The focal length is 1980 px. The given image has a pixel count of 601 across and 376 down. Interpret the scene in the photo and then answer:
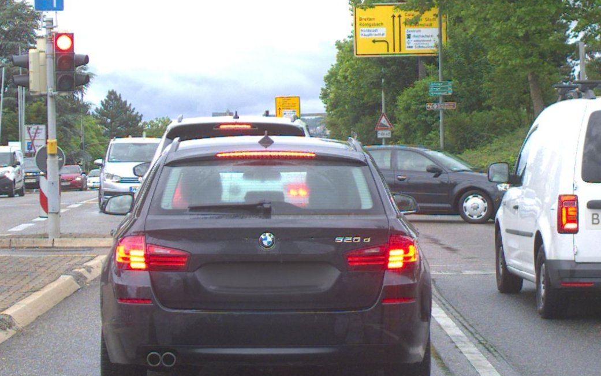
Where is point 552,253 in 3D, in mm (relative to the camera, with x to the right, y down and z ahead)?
(2101, 538, 16470)

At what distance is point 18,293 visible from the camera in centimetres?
1773

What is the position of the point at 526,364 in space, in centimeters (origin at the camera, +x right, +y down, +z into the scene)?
(149, 116, 1310)

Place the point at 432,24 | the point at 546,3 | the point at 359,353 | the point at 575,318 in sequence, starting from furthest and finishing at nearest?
the point at 432,24 → the point at 546,3 → the point at 575,318 → the point at 359,353

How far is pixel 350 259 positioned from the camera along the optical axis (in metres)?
10.3

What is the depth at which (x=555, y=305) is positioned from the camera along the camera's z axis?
16020 millimetres

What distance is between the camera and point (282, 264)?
393 inches

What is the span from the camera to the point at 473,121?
66102 mm

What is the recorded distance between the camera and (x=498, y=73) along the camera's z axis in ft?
230

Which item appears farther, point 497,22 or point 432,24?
point 432,24

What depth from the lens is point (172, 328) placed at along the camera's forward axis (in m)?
10.2

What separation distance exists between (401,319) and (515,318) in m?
6.46

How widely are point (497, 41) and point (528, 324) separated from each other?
2158 inches

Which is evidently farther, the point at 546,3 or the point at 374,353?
the point at 546,3

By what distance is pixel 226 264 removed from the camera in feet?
33.6

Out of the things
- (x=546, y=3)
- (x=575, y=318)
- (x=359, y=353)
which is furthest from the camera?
(x=546, y=3)

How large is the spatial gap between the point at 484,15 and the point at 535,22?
99.5 inches

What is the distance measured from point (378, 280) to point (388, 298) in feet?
0.42

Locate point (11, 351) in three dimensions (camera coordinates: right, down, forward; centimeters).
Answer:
(-201, 112, 1372)

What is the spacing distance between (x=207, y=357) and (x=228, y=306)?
280 mm

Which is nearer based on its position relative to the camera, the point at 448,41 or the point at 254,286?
the point at 254,286

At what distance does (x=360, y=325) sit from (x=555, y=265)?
21.2ft

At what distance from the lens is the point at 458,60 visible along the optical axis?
65797 millimetres
